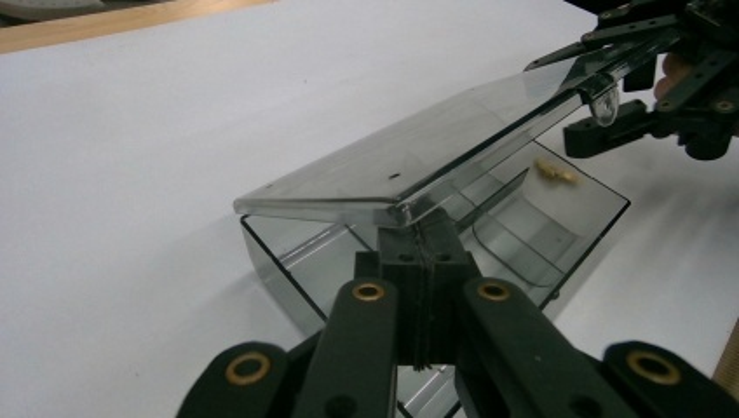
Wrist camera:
Input: Distance from camera: which is greater, the surface at (542, 209) or the surface at (406, 107)?
a: the surface at (406, 107)
b: the surface at (542, 209)
Output: a: the surface at (406, 107)
Input: Distance from camera: which is greater, the surface at (194, 77) or the surface at (699, 244)?
a: the surface at (699, 244)
b: the surface at (194, 77)
Output: b: the surface at (194, 77)
Input: Distance from camera: which is greater, the surface at (28, 380) or the surface at (619, 338)?
a: the surface at (619, 338)
b: the surface at (28, 380)
Output: a: the surface at (619, 338)
Input: Say the depth of the surface at (81, 338).
a: 98mm
b: 178mm
Output: b: 178mm
Input: If you measured straight from the surface at (28, 380) to the surface at (406, 107) with a ruler, what would you get?
a: 176mm
b: 297mm
Output: b: 297mm
